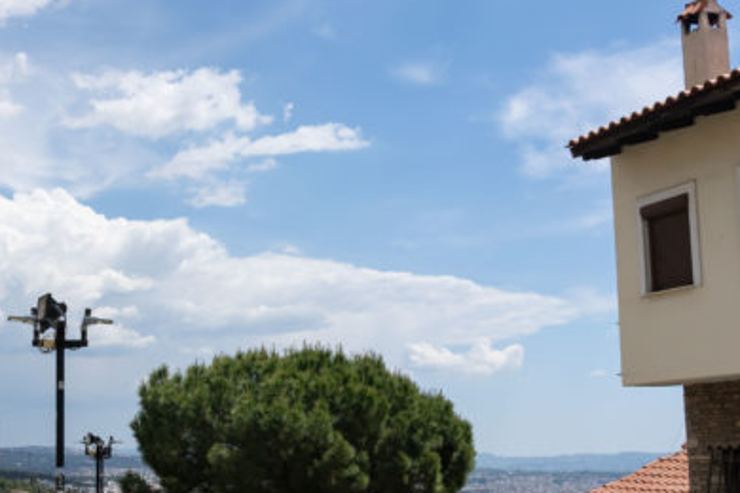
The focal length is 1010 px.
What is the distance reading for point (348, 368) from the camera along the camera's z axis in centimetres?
1923

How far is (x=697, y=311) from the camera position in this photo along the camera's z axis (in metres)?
13.5

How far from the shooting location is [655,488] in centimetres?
1739

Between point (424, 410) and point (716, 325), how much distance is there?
7176mm

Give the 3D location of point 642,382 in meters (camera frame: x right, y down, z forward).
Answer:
(3.54, 1.83, 14.08)

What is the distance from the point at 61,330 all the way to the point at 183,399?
13.4 feet

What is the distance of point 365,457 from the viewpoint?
59.2 feet

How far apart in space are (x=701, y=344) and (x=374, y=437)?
6837 mm

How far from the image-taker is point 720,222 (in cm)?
1337

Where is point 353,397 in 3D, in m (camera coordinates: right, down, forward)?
(-0.33, 2.77, 18.45)

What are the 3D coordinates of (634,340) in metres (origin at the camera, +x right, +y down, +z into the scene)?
(3.49, 1.30, 14.32)

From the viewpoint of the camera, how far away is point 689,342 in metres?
13.5

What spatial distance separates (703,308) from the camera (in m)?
13.4

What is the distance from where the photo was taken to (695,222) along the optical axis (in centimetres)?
1367

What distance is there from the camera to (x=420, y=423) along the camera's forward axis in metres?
19.0
